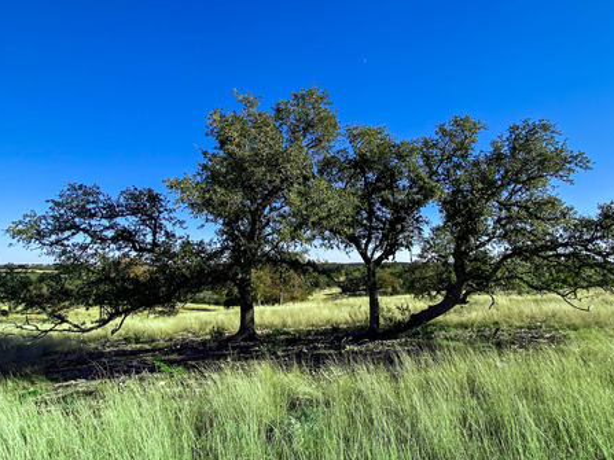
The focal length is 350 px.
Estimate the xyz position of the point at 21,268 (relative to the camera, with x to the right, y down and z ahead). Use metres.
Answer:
(-10.00, 1.26, 13.05)

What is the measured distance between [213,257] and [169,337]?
8913mm

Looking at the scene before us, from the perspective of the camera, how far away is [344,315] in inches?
918

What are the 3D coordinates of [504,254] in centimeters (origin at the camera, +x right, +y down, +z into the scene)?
(662, 78, 1150)

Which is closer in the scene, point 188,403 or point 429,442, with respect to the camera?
point 429,442

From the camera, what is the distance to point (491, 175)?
10818 millimetres

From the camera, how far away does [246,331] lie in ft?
53.6

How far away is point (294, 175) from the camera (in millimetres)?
12111

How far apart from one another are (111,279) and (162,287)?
1645 mm

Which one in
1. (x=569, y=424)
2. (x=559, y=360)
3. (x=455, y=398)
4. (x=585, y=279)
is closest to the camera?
(x=569, y=424)

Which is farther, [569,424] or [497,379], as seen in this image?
[497,379]

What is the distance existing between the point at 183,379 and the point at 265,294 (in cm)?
4455

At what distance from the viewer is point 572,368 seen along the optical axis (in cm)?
579

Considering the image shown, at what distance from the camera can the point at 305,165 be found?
1311 cm

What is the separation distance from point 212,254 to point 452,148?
30.9 ft

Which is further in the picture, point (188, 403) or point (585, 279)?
point (585, 279)

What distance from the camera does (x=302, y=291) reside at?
5610cm

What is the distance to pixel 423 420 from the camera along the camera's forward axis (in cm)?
434

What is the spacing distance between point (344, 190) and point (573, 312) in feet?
53.4

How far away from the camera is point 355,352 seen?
11574 millimetres

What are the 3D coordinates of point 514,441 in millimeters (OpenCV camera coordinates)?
(2201, 2206, 3828)

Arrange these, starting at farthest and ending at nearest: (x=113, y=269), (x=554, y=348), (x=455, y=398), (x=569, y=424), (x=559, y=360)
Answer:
1. (x=113, y=269)
2. (x=554, y=348)
3. (x=559, y=360)
4. (x=455, y=398)
5. (x=569, y=424)

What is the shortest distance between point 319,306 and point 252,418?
2379 centimetres
